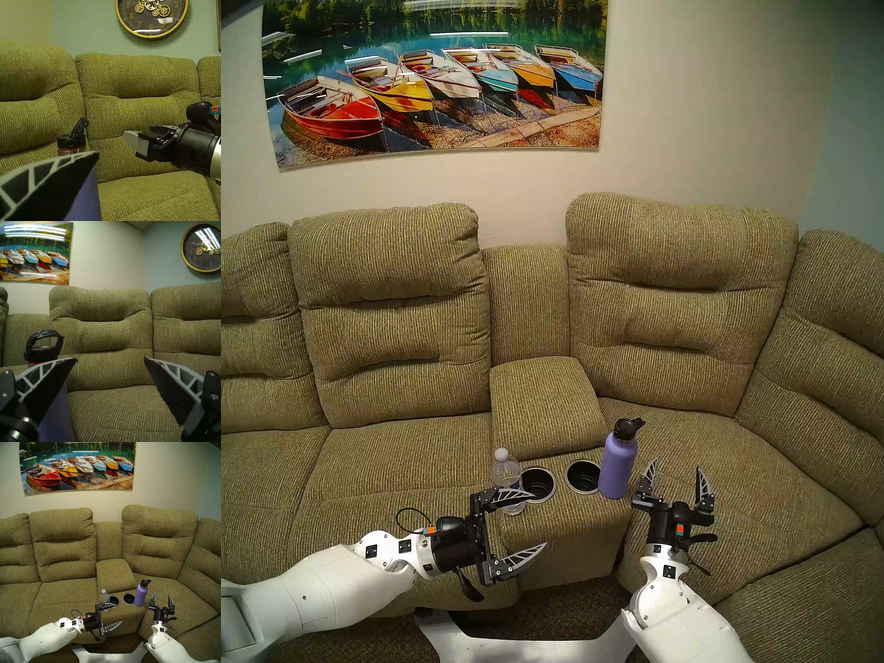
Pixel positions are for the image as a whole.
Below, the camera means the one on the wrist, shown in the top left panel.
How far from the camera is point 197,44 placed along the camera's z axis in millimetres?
1485

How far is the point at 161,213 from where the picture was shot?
0.58 m

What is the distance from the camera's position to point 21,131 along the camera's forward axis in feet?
2.57

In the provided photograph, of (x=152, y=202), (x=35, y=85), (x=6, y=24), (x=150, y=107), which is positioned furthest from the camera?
(x=6, y=24)

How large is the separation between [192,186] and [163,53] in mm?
1132

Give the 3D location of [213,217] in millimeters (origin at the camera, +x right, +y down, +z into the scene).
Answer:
(300, 336, 560)

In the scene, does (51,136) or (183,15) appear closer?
(51,136)

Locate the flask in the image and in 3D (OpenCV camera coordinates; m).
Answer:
[85, 220], at (-0.048, 0.188, 0.353)

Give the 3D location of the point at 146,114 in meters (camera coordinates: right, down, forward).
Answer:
(0.182, 0.024, 1.056)

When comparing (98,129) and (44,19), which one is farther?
(44,19)

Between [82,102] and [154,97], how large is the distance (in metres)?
0.39

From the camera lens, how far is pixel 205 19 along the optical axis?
1.44 m

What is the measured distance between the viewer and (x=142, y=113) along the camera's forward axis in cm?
105.6

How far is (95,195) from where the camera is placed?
371 mm

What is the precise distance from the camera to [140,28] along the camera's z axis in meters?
1.60

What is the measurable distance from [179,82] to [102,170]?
636mm

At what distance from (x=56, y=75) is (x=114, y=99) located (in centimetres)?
30.5

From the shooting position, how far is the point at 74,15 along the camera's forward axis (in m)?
1.81
